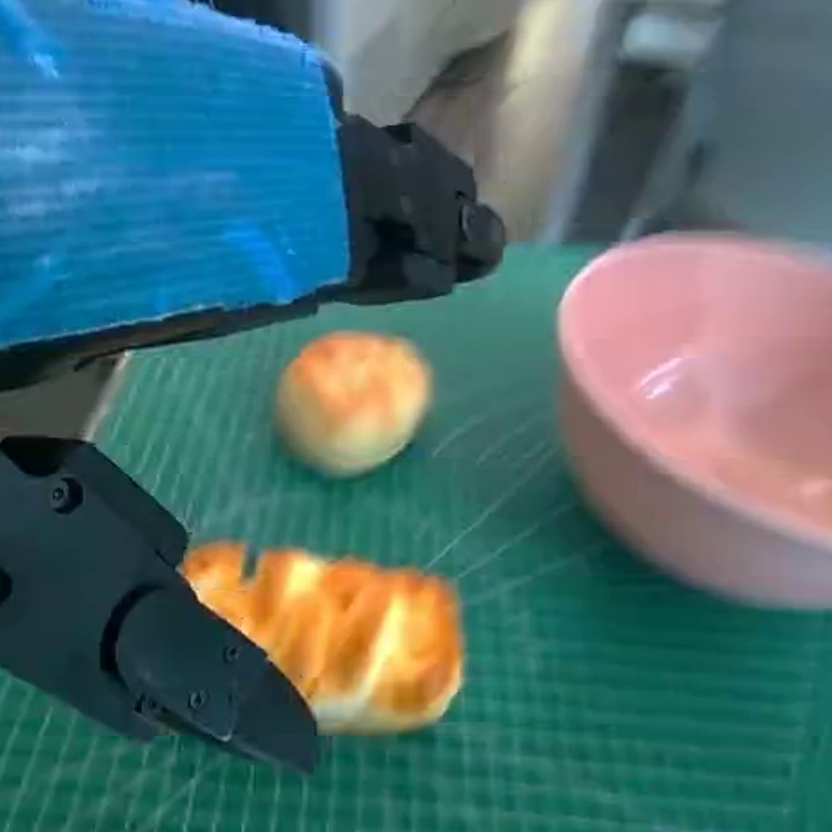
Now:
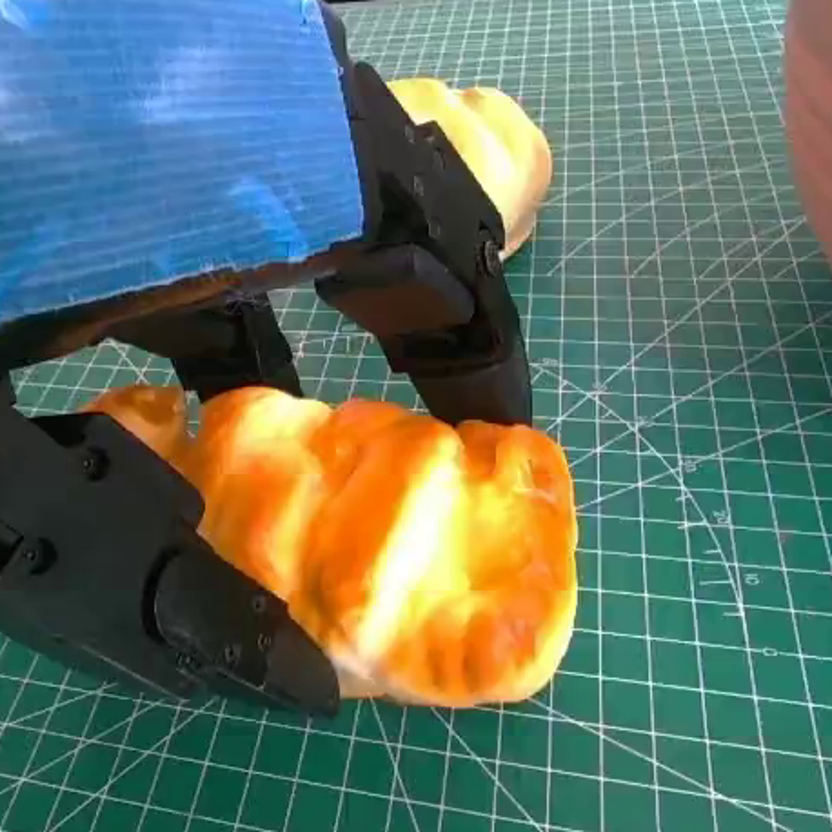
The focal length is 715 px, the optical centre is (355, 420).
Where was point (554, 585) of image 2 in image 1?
[455, 664]
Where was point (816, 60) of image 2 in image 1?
[562, 401]
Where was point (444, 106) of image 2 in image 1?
[366, 371]
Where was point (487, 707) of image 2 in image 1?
[411, 734]
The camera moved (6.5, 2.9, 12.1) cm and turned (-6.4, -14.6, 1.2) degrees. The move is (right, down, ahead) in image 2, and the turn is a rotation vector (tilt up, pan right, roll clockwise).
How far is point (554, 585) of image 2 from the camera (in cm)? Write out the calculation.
In image 1: (455, 664)
Lens distortion: small
Without the rotation = (455, 664) rotated by (6.4, 14.6, -1.2) degrees = (650, 587)
Disparity in x = 650 - 554 = 96 px
Pixels from centre = 650 - 355 = 295 px
Depth = (focal length * move right - pixels from centre * move ahead) / disparity = (715 * 6.5 - 295 * 12.1) / 96 = (4647.5 - 3569.5) / 96 = 1078 / 96 = 11.2 cm
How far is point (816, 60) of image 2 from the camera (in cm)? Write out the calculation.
In image 1: (562, 401)
Lens distortion: small
Without the rotation = (562, 401) rotated by (6.4, 14.6, -1.2) degrees = (783, 306)
Disparity in y = 306 - 60 = 246 px
Pixels from centre = 306 - 420 = -114 px
Depth = (focal length * move down - pixels from centre * move ahead) / disparity = (715 * 2.9 - (-114) * 12.1) / 246 = (2073.5 - (-1379.4)) / 246 = 3452.9 / 246 = 14.0 cm
